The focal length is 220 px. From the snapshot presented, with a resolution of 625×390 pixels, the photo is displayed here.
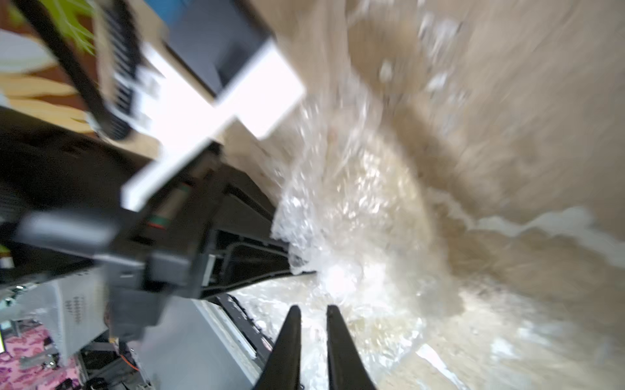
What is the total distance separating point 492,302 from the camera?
10.8cm

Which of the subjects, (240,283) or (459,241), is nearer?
(459,241)

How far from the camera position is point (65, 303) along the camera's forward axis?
533mm

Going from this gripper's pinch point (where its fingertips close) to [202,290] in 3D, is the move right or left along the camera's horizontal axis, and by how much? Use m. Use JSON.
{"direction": "left", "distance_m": 0.067}

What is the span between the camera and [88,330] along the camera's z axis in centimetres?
59.6

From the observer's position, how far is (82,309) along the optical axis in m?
0.568

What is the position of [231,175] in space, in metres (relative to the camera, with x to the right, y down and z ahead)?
(-0.050, -0.011, 0.139)

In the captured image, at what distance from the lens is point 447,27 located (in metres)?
0.101

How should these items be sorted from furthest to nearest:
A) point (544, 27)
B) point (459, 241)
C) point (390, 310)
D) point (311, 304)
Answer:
point (311, 304)
point (390, 310)
point (459, 241)
point (544, 27)

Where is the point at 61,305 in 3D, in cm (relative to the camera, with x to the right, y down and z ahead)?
(-60.1, 25.1, 52.8)

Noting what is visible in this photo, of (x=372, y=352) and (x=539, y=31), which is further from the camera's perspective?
(x=372, y=352)

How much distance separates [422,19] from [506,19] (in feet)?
0.110

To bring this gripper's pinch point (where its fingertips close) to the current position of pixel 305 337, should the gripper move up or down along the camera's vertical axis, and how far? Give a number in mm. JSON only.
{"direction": "down", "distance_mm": 54}

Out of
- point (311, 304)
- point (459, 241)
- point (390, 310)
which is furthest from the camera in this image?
point (311, 304)

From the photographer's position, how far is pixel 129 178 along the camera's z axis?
0.113 meters

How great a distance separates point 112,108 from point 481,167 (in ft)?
0.555

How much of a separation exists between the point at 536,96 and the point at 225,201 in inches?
5.83

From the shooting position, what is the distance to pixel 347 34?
0.129 m

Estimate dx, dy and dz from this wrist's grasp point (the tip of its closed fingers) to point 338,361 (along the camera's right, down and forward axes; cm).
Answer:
(0.8, -0.5, -3.0)

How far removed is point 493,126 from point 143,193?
6.23 inches

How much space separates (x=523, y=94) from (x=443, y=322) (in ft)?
0.364

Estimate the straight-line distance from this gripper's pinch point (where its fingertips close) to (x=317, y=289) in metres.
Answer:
0.064

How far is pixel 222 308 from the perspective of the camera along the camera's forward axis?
27.6cm

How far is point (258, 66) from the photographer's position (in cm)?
8.5

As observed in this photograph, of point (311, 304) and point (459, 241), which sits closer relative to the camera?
point (459, 241)

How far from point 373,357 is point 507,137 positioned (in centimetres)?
13.9

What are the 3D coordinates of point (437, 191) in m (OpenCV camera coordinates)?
(0.066, -0.002, 0.114)
